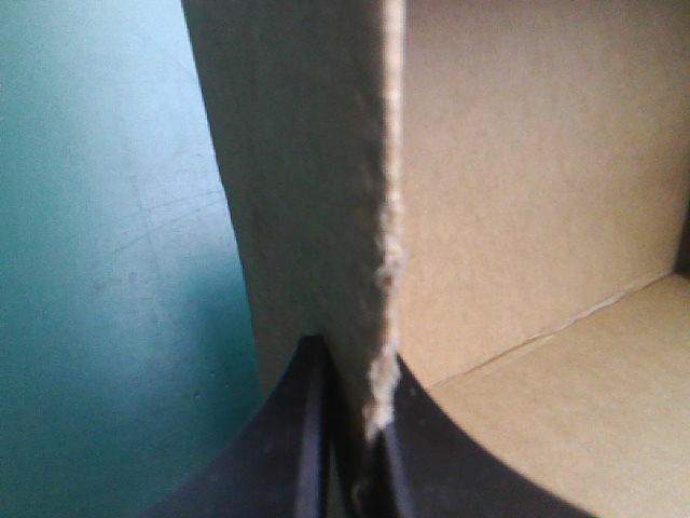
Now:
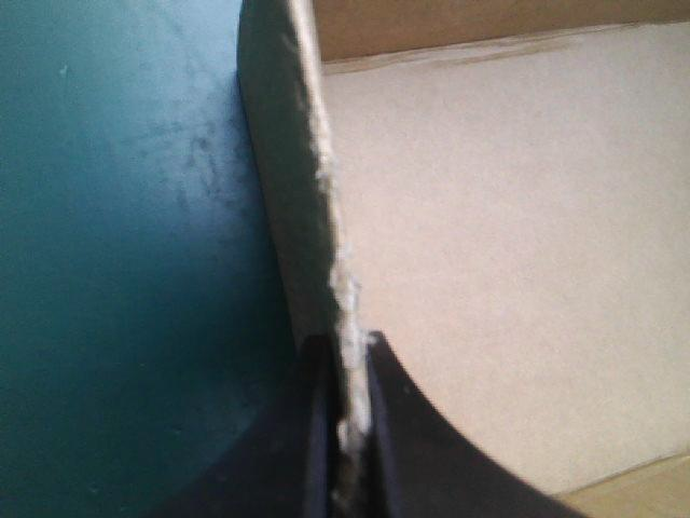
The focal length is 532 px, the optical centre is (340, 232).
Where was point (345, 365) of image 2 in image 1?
moved
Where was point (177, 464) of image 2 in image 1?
[255, 365]
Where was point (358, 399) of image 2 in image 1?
moved
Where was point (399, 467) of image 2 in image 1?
on the gripper
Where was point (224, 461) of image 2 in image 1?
on the gripper
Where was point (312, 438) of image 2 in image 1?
on the gripper
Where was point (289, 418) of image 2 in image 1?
on the gripper
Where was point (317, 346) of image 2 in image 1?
on the gripper
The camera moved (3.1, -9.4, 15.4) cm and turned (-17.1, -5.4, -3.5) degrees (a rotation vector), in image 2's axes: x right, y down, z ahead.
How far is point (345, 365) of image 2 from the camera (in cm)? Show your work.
In image 1: it moved, so can't triangulate
Depth by eye: about 9.1 cm
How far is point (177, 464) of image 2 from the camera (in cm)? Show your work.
In image 1: (255, 365)
Lens distortion: small
With the camera's turn undone = (255, 365) rotated by (17.1, 5.4, 3.5) degrees = (305, 199)
Shift in y = 199 - 464 = -265 px
Pixels from centre = 199 - 232 = -33 px
Depth = (focal length * move down - pixels from centre * move ahead) / shift = (532 * (-9.4) - (-33) * 15.4) / (-265) = (-5000.8 - (-508.2)) / (-265) = -4492.6 / (-265) = 17.0 cm
